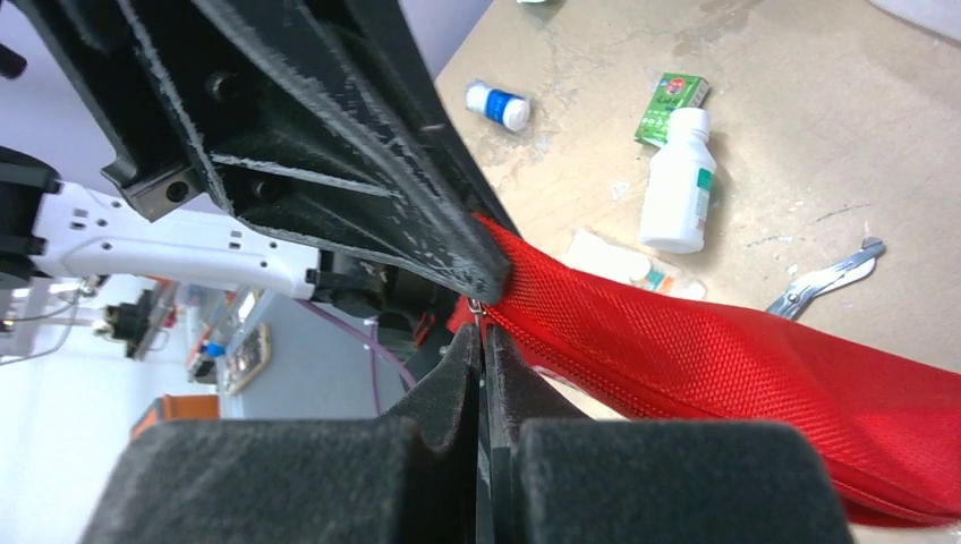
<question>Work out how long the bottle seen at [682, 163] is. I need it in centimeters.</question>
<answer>~10.5 cm</answer>
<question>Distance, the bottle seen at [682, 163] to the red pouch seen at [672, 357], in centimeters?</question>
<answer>~25.2 cm</answer>
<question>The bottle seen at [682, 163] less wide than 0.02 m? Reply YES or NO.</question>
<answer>NO</answer>
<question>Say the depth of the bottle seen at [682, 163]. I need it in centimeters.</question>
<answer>~34.2 cm</answer>
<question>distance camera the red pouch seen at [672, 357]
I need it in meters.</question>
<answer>~0.128 m</answer>
